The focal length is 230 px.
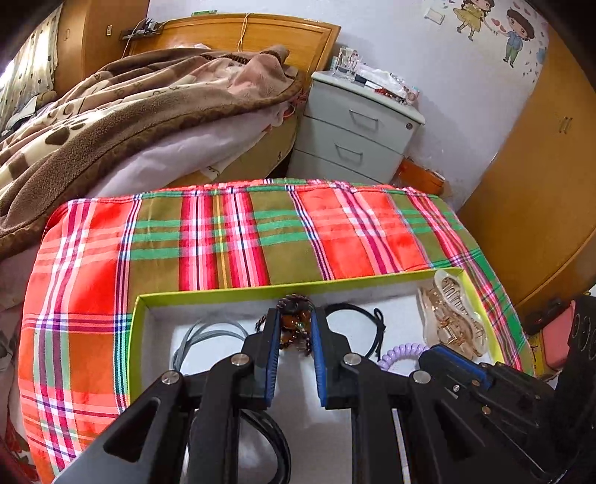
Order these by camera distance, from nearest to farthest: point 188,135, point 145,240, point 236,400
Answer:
point 236,400 < point 145,240 < point 188,135

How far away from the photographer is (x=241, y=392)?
6.5 centimetres

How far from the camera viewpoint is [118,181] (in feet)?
0.804

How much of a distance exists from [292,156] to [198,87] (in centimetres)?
48.2

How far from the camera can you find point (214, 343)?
12.8cm

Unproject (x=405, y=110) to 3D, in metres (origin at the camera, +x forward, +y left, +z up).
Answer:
(0.569, -0.359, 0.471)

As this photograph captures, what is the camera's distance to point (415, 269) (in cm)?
21.6

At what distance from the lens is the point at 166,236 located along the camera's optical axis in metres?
0.164

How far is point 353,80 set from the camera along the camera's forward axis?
0.589 m

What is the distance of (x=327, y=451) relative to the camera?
10.0 centimetres

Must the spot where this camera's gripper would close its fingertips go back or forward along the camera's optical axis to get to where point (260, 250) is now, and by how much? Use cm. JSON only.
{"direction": "forward", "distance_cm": 4.9}

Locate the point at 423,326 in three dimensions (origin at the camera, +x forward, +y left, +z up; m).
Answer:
(0.172, -0.113, -0.062)

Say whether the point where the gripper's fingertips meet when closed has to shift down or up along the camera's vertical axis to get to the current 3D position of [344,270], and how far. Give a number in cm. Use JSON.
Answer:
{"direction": "up", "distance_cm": 2.3}

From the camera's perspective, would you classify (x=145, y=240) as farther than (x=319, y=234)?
No

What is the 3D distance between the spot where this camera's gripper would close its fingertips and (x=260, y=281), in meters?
0.044

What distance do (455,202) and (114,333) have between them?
1534 millimetres

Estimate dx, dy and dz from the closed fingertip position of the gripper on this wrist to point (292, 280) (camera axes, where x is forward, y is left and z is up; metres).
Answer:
(0.039, 0.001, 0.016)

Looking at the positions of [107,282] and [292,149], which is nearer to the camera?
[107,282]

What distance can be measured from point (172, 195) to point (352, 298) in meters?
0.187

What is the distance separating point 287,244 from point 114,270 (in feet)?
0.465

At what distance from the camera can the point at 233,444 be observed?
0.044m

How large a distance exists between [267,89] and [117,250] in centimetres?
58.3

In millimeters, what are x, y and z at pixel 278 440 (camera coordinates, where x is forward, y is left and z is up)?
(90, 8, -95)

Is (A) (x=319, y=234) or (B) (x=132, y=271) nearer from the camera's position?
(B) (x=132, y=271)

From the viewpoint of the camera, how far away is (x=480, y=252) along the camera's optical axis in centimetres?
27.5

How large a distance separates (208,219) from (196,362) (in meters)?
0.119

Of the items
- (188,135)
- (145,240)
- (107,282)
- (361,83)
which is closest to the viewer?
(107,282)
